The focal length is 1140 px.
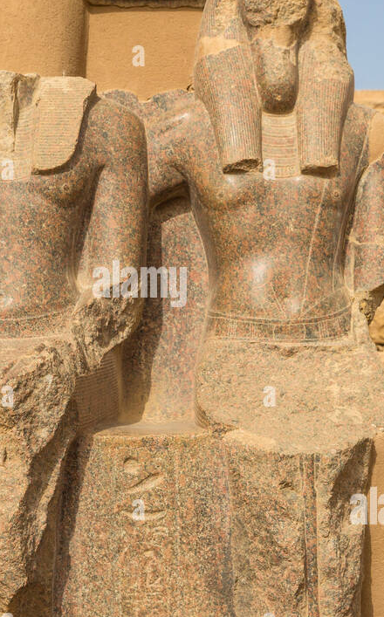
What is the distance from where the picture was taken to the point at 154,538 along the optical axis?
3.38 m

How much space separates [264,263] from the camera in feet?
11.5

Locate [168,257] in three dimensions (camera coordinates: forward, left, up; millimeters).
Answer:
(3810, 80, 169)

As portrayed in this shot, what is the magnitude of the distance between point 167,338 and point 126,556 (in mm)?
761

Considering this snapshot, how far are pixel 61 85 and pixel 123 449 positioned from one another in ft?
3.67

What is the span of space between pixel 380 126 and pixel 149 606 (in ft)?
5.43

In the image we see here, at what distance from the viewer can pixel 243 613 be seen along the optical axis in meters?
3.25

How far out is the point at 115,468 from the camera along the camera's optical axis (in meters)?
3.38

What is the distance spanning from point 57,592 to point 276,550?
69cm

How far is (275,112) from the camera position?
3575 mm

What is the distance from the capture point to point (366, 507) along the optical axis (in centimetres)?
332

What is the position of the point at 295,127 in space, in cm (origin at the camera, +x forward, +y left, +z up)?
(356, -32, 56)

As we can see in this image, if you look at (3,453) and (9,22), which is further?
(9,22)

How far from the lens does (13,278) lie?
336 cm

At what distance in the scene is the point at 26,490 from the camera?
308 cm

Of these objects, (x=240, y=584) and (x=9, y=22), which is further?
(x=9, y=22)

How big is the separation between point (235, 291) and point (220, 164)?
40cm

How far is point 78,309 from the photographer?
3340 mm

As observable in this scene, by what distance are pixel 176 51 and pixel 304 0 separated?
644mm

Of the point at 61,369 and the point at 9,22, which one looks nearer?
the point at 61,369

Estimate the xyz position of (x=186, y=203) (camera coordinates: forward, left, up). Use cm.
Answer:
(382, 2, 35)
